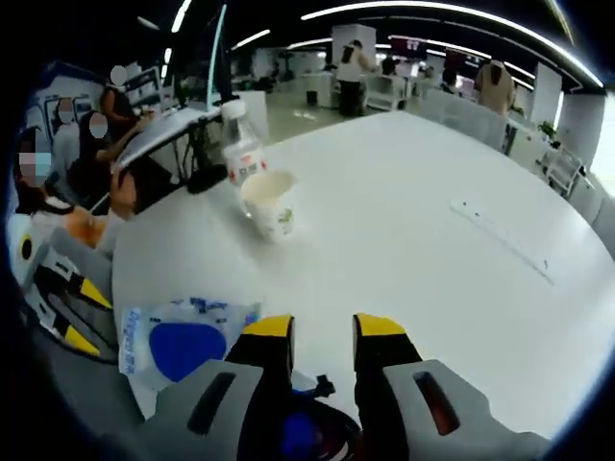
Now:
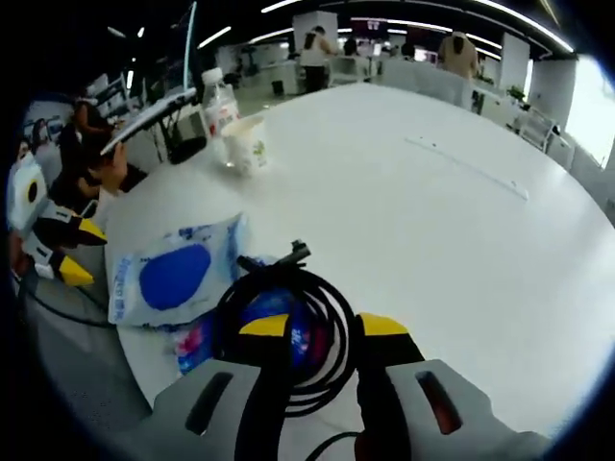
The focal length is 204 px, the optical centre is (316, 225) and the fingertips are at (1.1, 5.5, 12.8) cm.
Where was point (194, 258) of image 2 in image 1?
[208, 340]
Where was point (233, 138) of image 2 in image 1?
[254, 206]
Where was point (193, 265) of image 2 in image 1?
[207, 347]
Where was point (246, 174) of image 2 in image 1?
[268, 239]
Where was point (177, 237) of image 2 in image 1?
[189, 304]
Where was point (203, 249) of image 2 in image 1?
[217, 333]
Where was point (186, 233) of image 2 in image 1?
[199, 304]
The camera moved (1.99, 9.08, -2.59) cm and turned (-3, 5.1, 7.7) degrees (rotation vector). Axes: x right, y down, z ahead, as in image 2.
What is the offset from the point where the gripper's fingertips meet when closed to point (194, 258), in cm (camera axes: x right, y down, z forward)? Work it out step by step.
In image 1: (208, 340)
Lens distortion: too large to triangulate
Estimated depth ≈ 18.8 cm
Right of the camera ≈ -13.0 cm
Down from the camera ≈ 3.6 cm
From the fingertips = (right, down, depth) - fingertips = (-13.0, 3.6, 18.8) - (1.1, 5.5, 12.8) = (-14.1, -1.9, 6.0) cm
Between the fingers? no
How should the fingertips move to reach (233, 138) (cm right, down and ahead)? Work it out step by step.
In image 1: (254, 206)
Lens distortion: too large to triangulate
Estimated depth ≈ 23.5 cm
Right of the camera ≈ -10.9 cm
Down from the camera ≈ -11.4 cm
From the fingertips = (right, down, depth) - fingertips = (-10.9, -11.4, 23.5) - (1.1, 5.5, 12.8) = (-12.0, -16.9, 10.7) cm
Between the fingers? no
